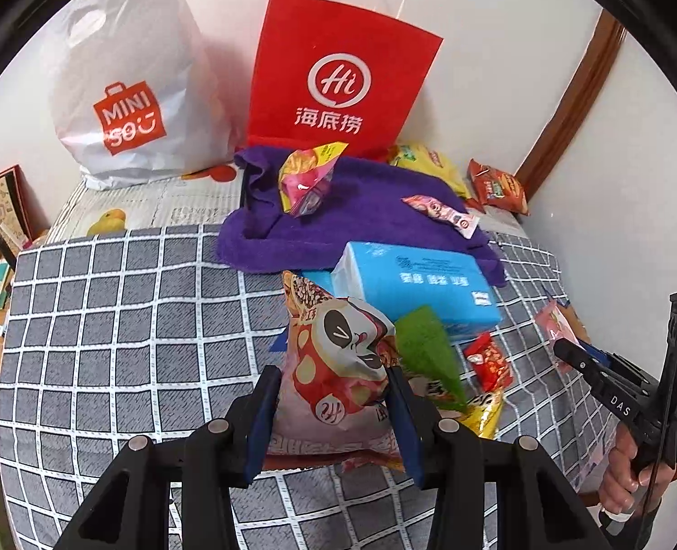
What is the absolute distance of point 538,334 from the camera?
1.076ft

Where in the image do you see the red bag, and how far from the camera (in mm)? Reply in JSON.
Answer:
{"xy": [338, 78], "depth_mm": 307}

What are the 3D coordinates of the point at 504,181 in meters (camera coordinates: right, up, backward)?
(0.401, 0.236, -0.568)

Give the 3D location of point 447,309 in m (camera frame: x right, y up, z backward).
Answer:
(0.096, -0.029, -0.231)

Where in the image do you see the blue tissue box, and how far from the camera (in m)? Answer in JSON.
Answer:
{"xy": [419, 277], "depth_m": 0.240}

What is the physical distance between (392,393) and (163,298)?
22.1 cm

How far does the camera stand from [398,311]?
214mm

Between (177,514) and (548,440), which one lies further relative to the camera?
(548,440)

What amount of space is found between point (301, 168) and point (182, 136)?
167 mm

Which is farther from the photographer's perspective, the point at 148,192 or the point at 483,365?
the point at 148,192

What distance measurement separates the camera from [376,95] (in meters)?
0.34

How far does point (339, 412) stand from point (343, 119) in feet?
1.27

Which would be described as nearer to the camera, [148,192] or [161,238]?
[161,238]

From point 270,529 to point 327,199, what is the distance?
0.37 metres

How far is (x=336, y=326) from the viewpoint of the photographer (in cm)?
9.6

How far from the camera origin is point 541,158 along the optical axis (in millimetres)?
552

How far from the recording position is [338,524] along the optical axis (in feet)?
0.46

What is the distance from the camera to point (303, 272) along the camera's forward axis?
28.1 cm

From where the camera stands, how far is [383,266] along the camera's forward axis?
237mm

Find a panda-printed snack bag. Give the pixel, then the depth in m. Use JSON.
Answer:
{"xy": [338, 372], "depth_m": 0.087}
